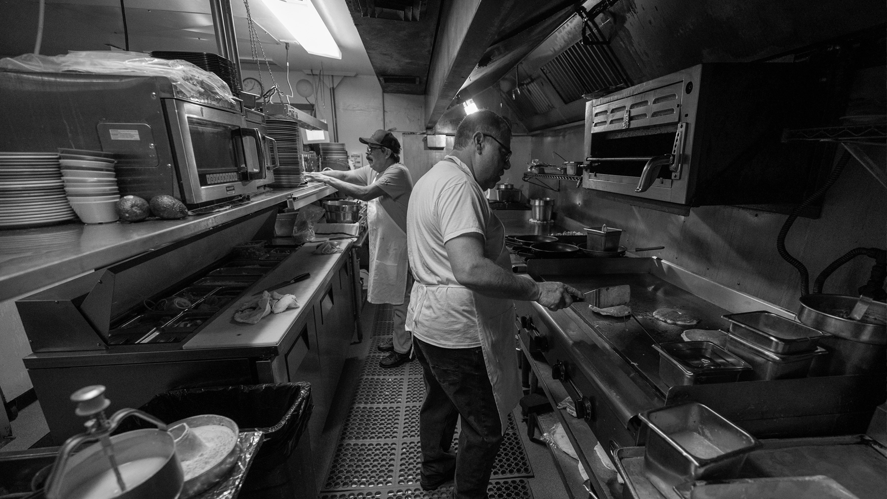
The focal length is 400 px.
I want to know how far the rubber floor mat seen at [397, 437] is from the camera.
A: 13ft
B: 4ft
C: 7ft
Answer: C
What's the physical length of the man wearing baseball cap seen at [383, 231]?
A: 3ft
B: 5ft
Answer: B
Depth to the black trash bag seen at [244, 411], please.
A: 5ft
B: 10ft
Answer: A
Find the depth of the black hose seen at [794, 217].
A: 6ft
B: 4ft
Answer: B
